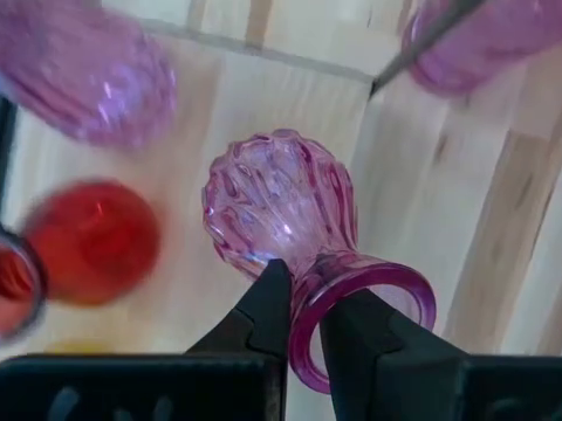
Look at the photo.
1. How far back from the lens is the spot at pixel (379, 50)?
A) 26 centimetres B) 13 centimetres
A
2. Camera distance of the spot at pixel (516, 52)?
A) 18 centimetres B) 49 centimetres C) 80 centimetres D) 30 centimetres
A
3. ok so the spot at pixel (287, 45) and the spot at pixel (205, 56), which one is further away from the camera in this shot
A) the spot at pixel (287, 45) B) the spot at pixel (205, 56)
A
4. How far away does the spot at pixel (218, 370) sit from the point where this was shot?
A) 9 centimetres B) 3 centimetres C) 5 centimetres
B
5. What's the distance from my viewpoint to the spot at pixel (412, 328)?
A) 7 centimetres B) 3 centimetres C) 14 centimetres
A
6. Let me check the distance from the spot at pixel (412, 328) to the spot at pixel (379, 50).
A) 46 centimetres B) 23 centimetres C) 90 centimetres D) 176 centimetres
B
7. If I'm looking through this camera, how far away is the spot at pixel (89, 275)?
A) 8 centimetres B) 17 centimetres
B
